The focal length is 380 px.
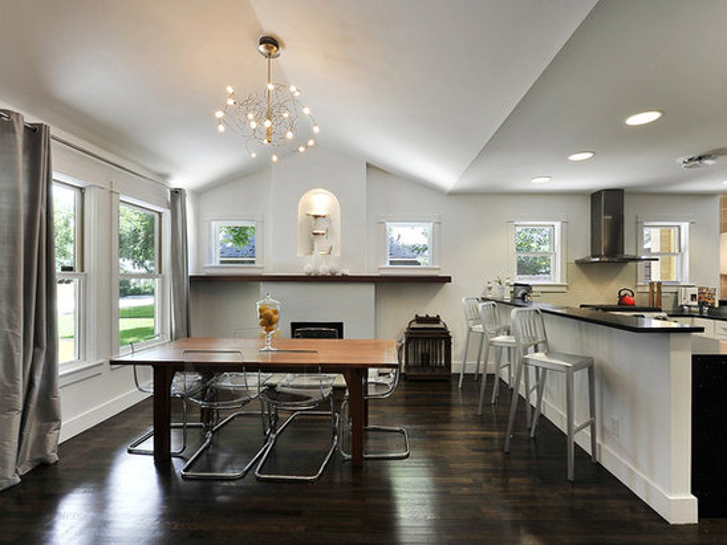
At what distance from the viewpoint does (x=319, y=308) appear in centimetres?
473

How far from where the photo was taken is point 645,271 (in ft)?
15.9

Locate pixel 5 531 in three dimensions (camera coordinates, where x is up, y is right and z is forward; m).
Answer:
(-1.29, -1.78, 1.93)

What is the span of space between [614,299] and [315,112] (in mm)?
4341

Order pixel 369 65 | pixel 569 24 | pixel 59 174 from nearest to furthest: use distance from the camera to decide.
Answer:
pixel 569 24, pixel 369 65, pixel 59 174

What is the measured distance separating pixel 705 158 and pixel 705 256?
2.32m

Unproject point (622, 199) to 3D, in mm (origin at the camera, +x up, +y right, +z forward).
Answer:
(867, 3081, 4499)

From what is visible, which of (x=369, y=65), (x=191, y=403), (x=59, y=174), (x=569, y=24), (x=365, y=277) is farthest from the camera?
(x=365, y=277)

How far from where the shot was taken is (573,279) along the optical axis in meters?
4.92

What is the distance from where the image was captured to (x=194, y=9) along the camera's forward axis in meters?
2.33

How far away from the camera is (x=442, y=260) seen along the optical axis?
5.03 m

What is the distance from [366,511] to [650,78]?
8.95 ft

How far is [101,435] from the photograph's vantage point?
309 cm

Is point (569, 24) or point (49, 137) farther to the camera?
point (49, 137)

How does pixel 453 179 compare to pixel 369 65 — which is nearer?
pixel 369 65

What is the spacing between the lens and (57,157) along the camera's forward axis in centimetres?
291

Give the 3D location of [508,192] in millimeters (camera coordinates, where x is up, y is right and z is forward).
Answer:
(1030, 1881, 4922)

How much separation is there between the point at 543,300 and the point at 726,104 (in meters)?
3.04

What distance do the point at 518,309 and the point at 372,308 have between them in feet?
7.08

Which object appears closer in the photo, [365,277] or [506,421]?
[506,421]

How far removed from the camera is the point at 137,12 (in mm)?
2246

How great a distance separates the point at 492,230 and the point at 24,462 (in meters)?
4.96

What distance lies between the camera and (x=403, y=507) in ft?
6.88
